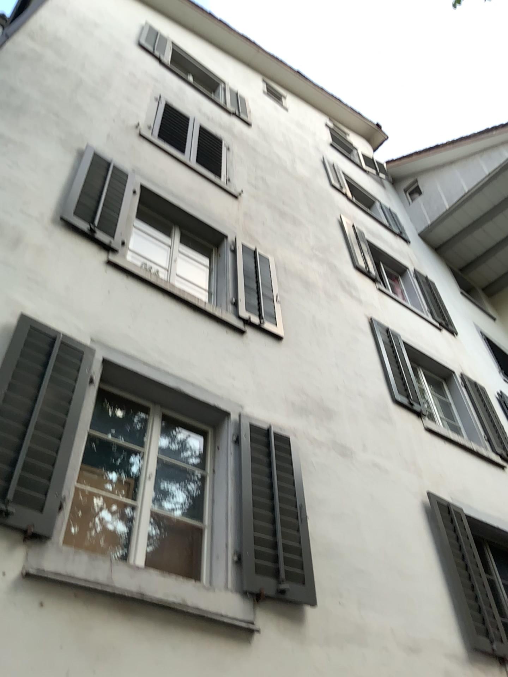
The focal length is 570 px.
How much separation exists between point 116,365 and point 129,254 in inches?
50.5

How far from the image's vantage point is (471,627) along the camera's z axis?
4.59 m

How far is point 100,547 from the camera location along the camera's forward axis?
3420 mm

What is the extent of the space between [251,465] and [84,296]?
1.76 metres

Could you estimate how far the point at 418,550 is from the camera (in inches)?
191

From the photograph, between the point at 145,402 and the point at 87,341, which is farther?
the point at 145,402

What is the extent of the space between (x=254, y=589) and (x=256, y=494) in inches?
26.7

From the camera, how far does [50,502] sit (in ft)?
9.85

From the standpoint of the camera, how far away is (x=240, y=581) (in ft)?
11.5

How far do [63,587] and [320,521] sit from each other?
2.06 m

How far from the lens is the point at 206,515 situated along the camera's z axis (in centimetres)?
385

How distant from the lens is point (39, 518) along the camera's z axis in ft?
9.62

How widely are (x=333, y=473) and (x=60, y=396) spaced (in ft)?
7.83

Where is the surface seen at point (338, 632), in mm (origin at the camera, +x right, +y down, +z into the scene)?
(550, 1943, 3725)

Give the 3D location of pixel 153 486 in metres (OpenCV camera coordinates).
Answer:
(-0.68, 1.00, 3.79)

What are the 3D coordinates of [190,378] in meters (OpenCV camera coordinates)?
(-0.50, 0.32, 4.39)

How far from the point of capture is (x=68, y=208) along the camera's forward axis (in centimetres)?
473

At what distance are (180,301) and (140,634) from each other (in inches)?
110

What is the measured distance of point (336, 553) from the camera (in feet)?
13.8
